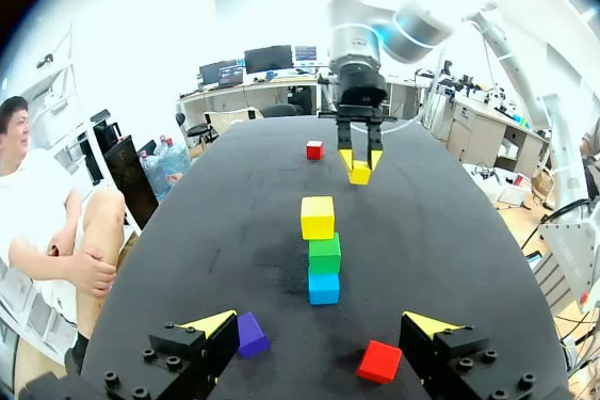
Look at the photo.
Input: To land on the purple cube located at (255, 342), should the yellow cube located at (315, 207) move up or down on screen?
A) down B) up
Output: A)
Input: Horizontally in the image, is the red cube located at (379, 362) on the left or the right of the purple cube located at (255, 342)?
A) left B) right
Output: B)
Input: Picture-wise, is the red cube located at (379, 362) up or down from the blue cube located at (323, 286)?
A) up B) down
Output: B)
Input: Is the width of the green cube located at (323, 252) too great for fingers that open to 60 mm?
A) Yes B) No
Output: B)
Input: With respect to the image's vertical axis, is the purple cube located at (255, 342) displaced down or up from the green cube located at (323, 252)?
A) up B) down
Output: B)
